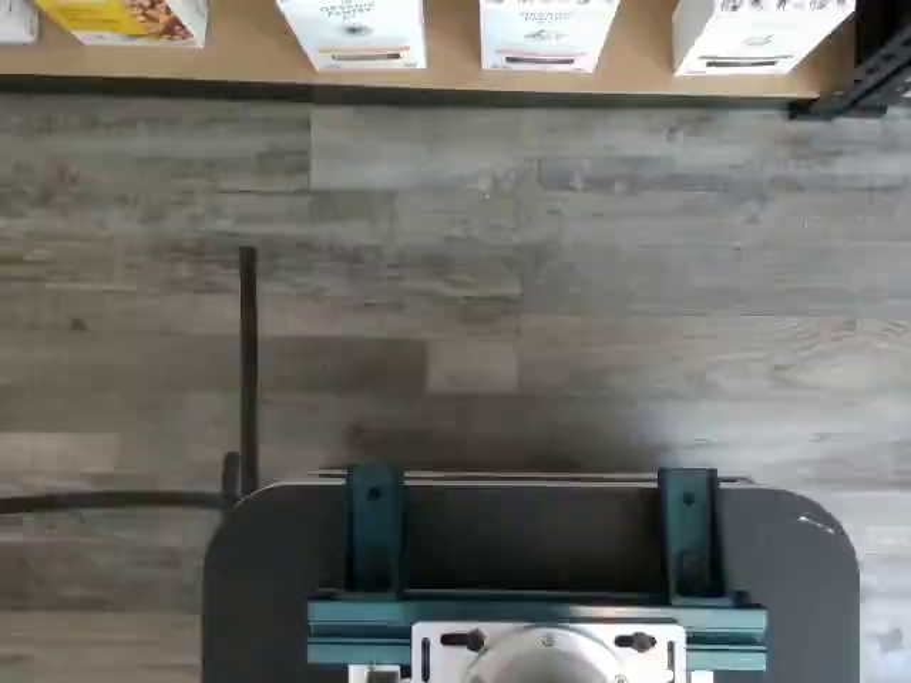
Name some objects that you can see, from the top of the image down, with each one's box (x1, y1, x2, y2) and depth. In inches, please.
- white box: [673, 0, 855, 75], 31.5 in
- white box: [480, 0, 619, 73], 31.9 in
- white box: [279, 0, 427, 71], 32.3 in

